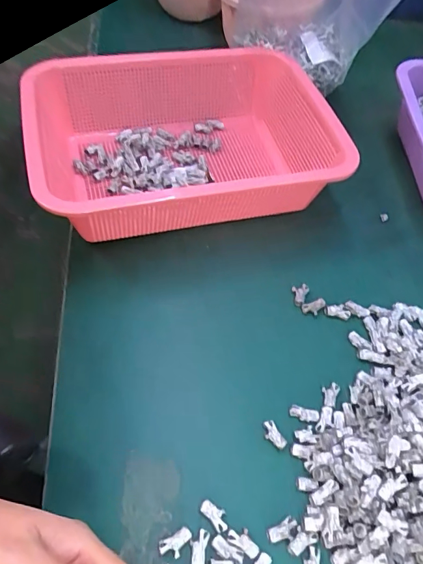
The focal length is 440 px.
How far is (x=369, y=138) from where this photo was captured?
1.804 ft

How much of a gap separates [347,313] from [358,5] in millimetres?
308

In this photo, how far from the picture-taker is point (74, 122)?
0.492m

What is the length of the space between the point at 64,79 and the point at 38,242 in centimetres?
88.2

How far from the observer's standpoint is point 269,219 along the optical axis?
0.470 metres

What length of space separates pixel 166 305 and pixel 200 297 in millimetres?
33

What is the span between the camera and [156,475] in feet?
1.075

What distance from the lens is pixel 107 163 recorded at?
1.541ft

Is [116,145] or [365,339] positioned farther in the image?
[116,145]

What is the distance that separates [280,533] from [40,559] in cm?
16.1

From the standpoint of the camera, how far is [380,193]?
0.500 metres

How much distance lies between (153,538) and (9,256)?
116.0cm

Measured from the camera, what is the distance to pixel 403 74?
1.672 feet

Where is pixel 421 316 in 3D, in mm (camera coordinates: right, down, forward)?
(196, 32, 409)

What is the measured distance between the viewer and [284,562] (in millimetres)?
294

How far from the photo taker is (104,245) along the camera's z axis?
1.388 ft

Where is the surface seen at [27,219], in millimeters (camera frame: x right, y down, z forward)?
(-523, -179, 1246)

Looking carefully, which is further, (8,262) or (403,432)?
(8,262)

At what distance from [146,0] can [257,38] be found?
0.157 metres

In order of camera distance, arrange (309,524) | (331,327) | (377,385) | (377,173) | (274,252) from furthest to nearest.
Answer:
(377,173) > (274,252) > (331,327) > (377,385) > (309,524)

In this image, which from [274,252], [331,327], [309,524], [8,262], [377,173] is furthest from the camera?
[8,262]

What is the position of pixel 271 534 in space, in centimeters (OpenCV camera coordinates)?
(4.1, 17.3, 30.0)

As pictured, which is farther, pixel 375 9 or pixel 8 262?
pixel 8 262
